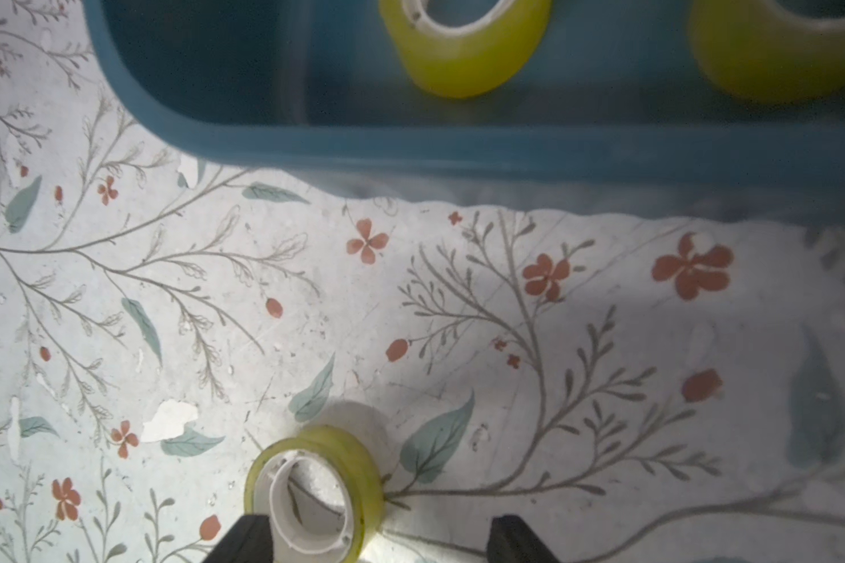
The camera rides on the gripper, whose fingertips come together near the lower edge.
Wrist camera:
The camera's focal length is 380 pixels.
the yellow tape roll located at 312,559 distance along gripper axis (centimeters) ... 1.8
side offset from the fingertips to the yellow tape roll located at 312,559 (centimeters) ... left by 2.2
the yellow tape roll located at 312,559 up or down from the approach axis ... down
